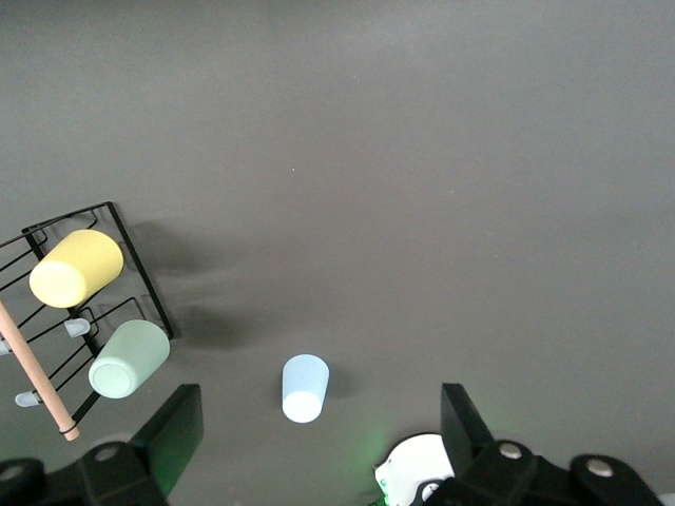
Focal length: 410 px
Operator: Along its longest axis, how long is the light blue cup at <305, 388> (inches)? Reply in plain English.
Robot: 4.1 inches or so.
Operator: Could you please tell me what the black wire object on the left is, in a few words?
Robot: A wire rack with a wooden handle
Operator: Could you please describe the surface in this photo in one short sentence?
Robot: It is a plain, smooth grey surface.
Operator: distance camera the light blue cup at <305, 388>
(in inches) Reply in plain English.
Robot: Somewhere near 23.2 inches.
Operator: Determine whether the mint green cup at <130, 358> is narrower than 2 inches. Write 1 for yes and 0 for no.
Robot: 0
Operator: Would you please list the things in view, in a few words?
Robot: Three pastel cups, a black wire rack with a wooden handle, a white object, black gripper fingers
